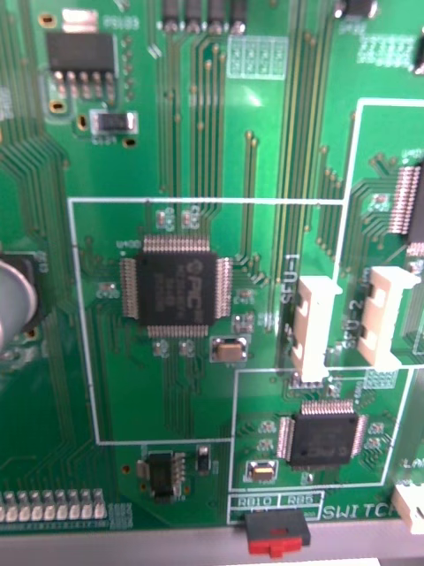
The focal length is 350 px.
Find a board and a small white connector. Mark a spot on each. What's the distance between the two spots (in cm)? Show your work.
Board: at (278, 152), depth: about 3.8 cm
Small white connector: at (313, 321), depth: about 4.3 cm
Difference across the image: about 2.0 cm
Depth difference = 4.3 - 3.8 = 0.5 cm
Total distance = sqrt(difference across the image^2 + depth difference^2) = sqrt(2.0^2 + 0.5^2) = 2.1 cm
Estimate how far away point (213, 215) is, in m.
0.040
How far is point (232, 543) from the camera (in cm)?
6.2
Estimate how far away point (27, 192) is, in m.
0.038
